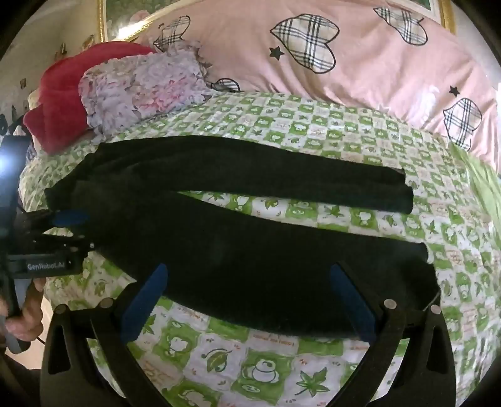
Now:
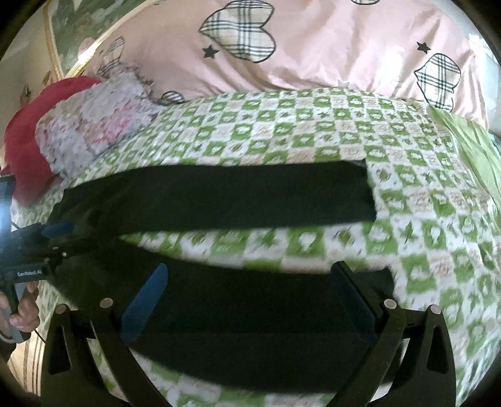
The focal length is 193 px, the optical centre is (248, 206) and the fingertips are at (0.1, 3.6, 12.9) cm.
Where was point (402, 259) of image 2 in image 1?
[428, 244]
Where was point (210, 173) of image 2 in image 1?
[273, 153]
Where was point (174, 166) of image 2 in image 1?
[238, 142]
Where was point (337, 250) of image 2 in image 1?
[386, 227]
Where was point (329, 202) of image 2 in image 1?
[380, 193]
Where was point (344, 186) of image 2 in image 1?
[389, 185]
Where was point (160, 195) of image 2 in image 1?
[224, 162]
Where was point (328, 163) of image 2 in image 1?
[376, 166]
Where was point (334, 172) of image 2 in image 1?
[381, 173]
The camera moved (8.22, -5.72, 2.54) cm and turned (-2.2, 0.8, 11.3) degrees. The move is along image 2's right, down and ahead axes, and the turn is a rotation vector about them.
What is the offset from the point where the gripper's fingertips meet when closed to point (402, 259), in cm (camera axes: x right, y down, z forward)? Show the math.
Same point in image 1: (428, 244)
Lens distortion: too large to triangulate
Depth ~ 14.2 cm
Right of the camera ~ 15.3 cm
Down from the camera ~ 5.3 cm
Offset = (right, down, depth) - fingertips = (15.3, 5.3, 14.2) - (0.1, 3.6, 12.9) = (15.2, 1.7, 1.3) cm
Is that point where the fingertips would close? no
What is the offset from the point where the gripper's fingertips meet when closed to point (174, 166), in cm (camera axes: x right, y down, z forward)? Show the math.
Same point in image 1: (238, 142)
Lens distortion: too large to triangulate
Depth ~ 31.4 cm
Right of the camera ~ -13.0 cm
Down from the camera ~ -6.9 cm
Offset = (right, down, depth) - fingertips = (-13.0, -6.9, 31.4) - (0.1, 3.6, 12.9) = (-13.1, -10.5, 18.5) cm
Is that point where the fingertips would close? no
